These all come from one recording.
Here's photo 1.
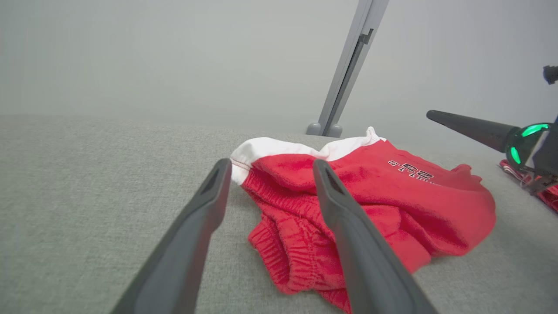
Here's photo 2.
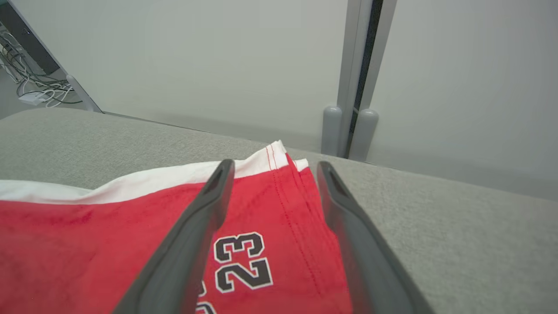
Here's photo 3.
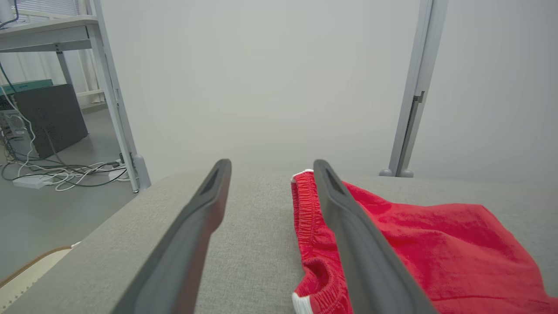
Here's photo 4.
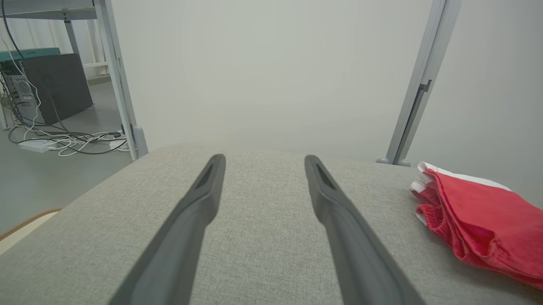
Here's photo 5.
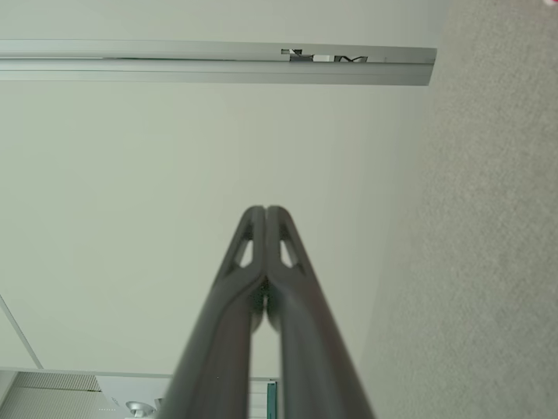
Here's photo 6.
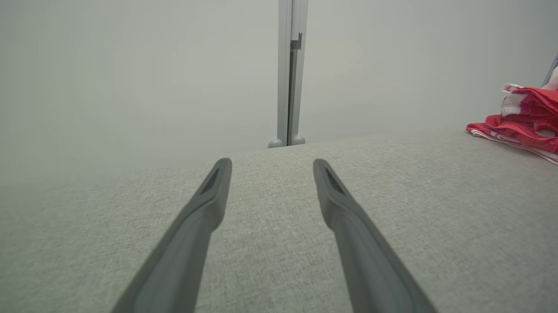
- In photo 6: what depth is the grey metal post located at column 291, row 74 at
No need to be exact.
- about 534 millimeters
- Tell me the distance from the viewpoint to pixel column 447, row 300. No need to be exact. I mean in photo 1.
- about 158 millimeters
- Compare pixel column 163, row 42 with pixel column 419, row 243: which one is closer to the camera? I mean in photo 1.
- pixel column 419, row 243
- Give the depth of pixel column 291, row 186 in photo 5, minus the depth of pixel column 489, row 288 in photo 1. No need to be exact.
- 632 millimeters
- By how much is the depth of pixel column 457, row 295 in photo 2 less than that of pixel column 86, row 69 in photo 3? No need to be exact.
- 2617 millimeters
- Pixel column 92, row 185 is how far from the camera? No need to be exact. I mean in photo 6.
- about 238 millimeters
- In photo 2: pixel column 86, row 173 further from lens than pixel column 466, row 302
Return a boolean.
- true
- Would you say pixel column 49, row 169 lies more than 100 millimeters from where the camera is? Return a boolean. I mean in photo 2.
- true
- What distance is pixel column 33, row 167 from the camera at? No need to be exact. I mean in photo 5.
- about 789 millimeters
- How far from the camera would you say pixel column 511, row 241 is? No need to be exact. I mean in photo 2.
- about 149 millimeters
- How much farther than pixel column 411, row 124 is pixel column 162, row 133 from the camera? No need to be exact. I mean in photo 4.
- about 229 millimeters
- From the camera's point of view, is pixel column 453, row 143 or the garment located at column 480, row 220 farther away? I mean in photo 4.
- pixel column 453, row 143
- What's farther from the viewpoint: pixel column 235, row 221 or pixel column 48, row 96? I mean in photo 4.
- pixel column 48, row 96
